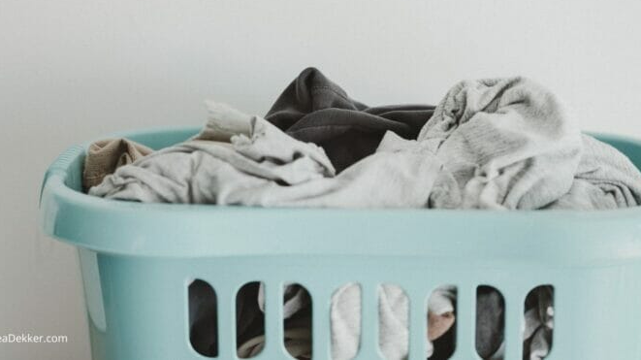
1. What's the depth to the beige fabric near x=110, y=158? No need to be exact.
Approx. 5 feet.
2. If I'm looking through this camera, how far away is the light gray fabric near x=275, y=171? No need to be exact.
Approx. 4 feet.
